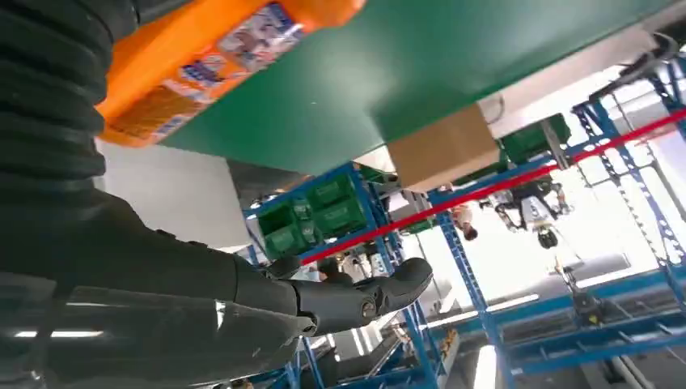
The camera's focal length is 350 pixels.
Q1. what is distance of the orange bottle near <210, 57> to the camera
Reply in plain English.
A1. Measured from the camera, the orange bottle near <210, 57> is 243 millimetres away.

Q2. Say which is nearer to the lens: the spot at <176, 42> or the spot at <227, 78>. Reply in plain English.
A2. Between the spot at <176, 42> and the spot at <227, 78>, the lens is nearest to the spot at <176, 42>.

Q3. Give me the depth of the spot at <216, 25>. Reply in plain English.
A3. The scene depth at the spot at <216, 25> is 224 millimetres.

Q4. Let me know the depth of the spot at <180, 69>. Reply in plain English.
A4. The scene depth at the spot at <180, 69> is 243 millimetres.

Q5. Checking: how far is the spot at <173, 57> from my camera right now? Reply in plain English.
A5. In camera coordinates, the spot at <173, 57> has a depth of 234 millimetres.

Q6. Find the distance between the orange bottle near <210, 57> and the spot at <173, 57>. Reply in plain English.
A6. The distance from the orange bottle near <210, 57> to the spot at <173, 57> is 24 millimetres.

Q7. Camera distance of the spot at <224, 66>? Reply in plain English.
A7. The distance between the lens and the spot at <224, 66> is 254 millimetres.

